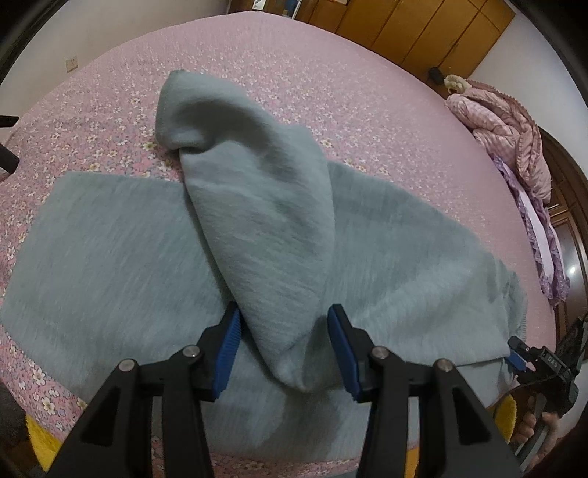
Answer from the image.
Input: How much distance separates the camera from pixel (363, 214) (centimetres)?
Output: 17.8 centimetres or so.
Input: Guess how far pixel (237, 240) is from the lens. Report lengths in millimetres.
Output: Somewhere near 118 millimetres.
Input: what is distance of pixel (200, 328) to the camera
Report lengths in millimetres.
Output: Approximately 113 millimetres.
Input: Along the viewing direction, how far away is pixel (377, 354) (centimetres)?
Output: About 7.3 centimetres.
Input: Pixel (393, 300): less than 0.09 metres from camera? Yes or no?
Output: No.
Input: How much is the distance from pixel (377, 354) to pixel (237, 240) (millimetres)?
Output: Somewhere around 87 millimetres.
